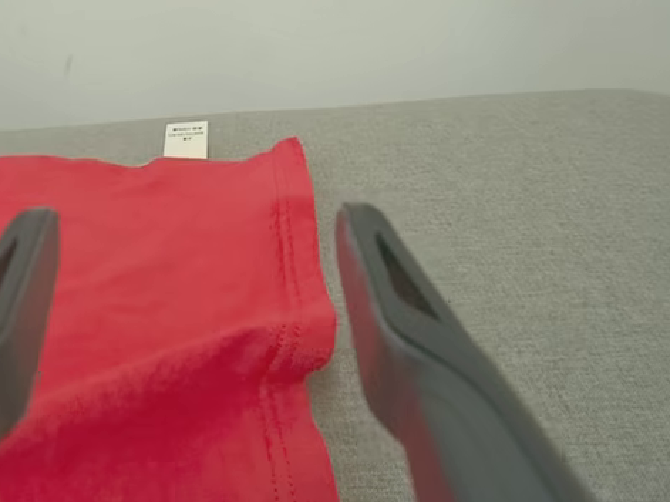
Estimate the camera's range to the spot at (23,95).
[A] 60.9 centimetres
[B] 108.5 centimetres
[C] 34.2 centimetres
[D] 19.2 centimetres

[A] 60.9 centimetres

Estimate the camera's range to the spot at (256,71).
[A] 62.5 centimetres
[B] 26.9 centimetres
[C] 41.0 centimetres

[A] 62.5 centimetres

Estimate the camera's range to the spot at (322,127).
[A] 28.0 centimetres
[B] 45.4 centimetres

[B] 45.4 centimetres

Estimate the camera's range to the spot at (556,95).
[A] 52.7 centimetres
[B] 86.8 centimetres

[A] 52.7 centimetres

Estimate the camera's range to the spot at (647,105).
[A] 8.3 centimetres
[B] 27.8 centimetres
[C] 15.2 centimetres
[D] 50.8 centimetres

[D] 50.8 centimetres

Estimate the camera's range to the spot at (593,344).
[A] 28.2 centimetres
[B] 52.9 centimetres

[A] 28.2 centimetres

